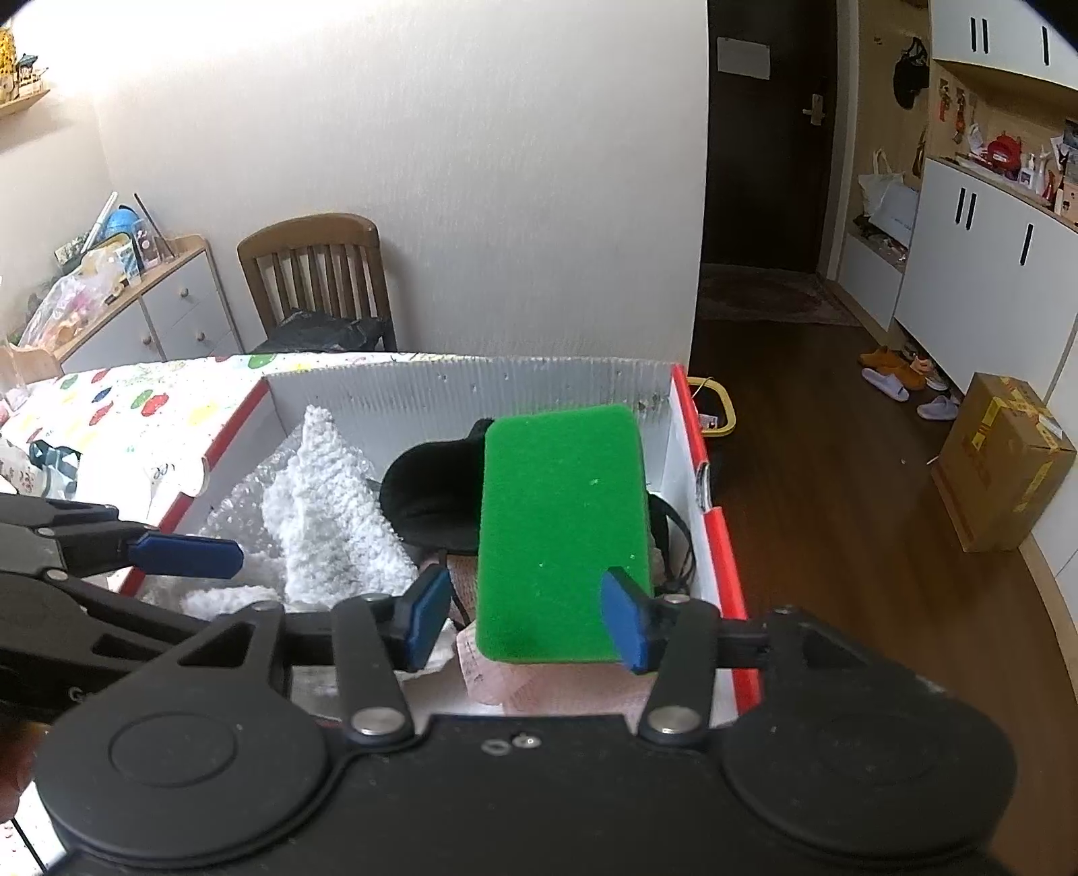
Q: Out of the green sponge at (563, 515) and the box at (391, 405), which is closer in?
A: the green sponge
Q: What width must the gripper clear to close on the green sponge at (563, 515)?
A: approx. 6.4 centimeters
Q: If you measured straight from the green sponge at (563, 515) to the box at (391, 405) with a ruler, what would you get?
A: approx. 16.1 centimeters
